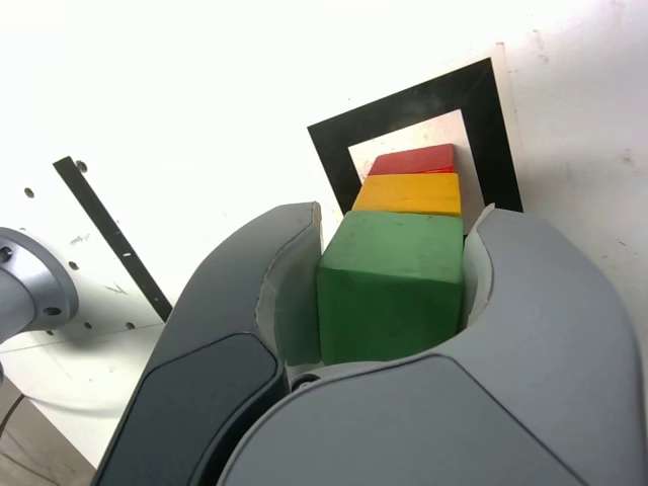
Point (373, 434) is 18.1 cm above the work surface.
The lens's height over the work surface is 21.5 cm.
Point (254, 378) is 17.3 cm above the work surface.
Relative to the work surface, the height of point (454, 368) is 16.9 cm.
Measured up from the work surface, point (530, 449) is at 18.0 cm.
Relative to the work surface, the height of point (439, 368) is 16.9 cm.
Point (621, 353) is 16.1 cm above the work surface.
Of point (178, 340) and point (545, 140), point (178, 340) is higher.
